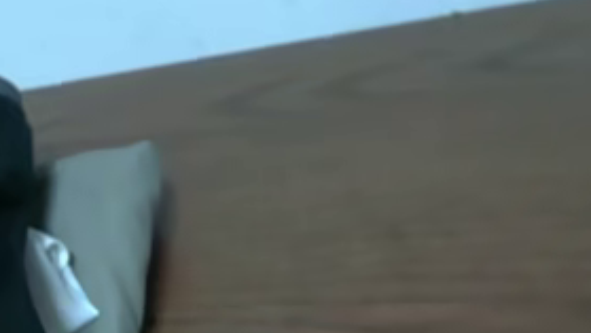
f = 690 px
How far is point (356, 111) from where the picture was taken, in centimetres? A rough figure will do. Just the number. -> 49
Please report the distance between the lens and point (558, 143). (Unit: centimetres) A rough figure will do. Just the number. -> 43
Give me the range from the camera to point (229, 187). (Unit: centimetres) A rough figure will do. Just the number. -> 44
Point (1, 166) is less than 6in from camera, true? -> No.
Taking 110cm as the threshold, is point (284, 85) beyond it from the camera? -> No.
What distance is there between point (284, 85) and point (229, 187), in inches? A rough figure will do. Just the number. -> 5
